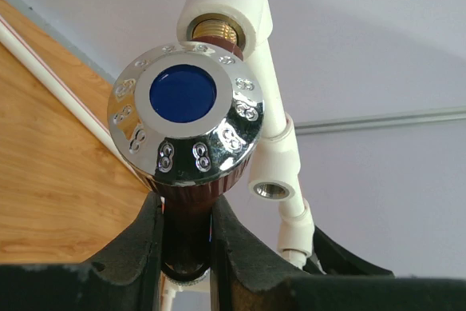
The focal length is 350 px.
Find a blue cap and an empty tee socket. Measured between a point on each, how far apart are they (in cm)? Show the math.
Blue cap: at (183, 118), depth ≈ 9.2 cm
Empty tee socket: at (270, 190), depth ≈ 27.8 cm
Gap in the image plane ≈ 7.5 cm
Depth gap = 27.8 − 9.2 = 18.6 cm
Distance = √(gap in the image plane² + depth gap²) = √(7.5² + 18.6²) = 20.1 cm
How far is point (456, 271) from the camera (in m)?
0.77
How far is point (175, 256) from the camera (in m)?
0.12
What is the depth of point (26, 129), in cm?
51.9
